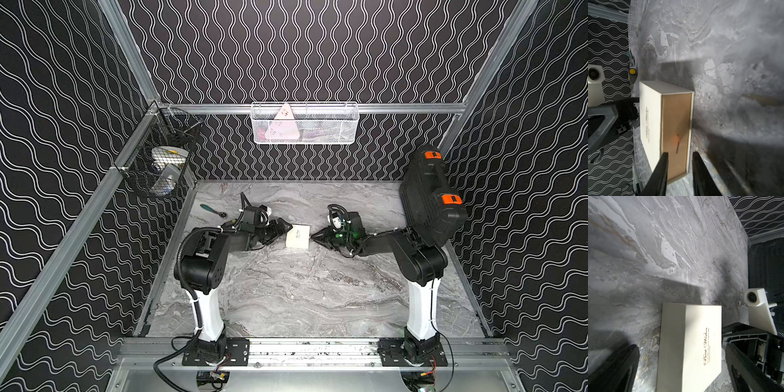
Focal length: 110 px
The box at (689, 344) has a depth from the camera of 110 mm.
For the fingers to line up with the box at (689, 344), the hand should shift 7 mm right.
